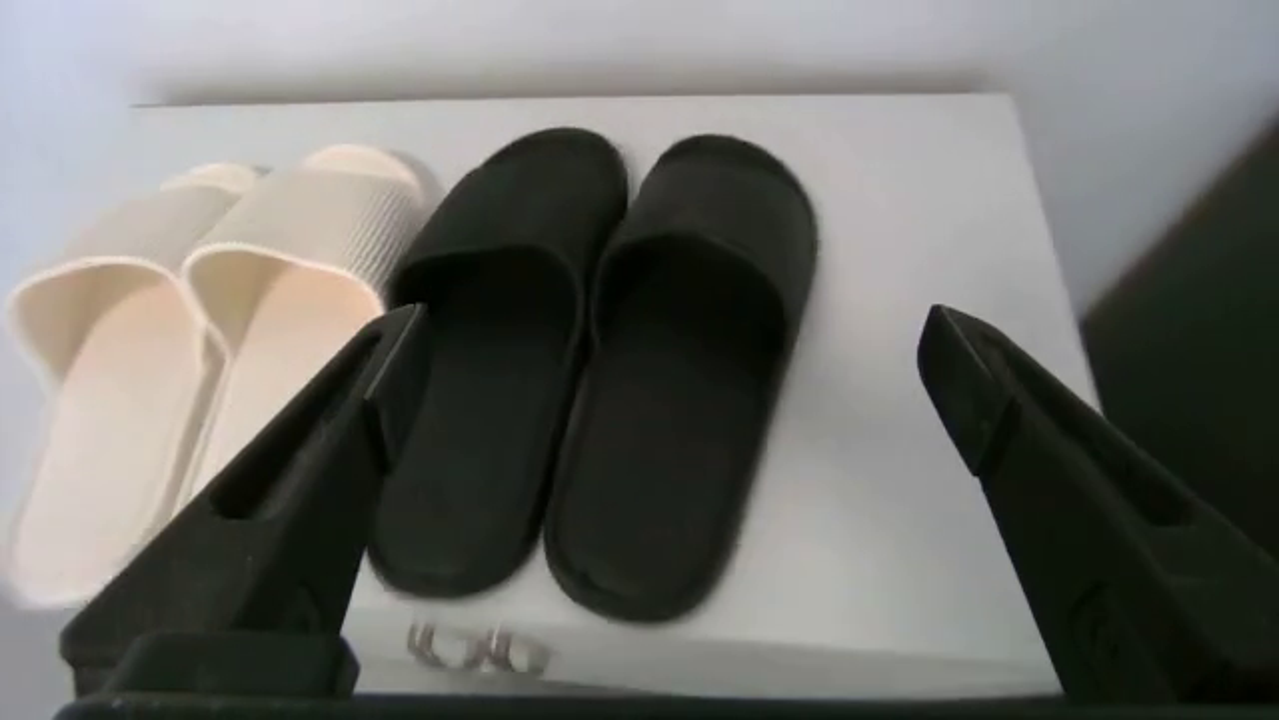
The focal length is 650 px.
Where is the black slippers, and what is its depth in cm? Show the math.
Location: (598, 361)
Endpoints: (588, 353), (772, 408)
Span in the image = sqrt((772 - 588)^2 + (408 - 353)^2) = 192 px
Actual span: about 8.8 cm
Depth = focal length * actual span / span in the image = 650 * 8.8 / 192 = 29.8 cm
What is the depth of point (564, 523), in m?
0.28
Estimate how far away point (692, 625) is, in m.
0.27
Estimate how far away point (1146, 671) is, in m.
0.07
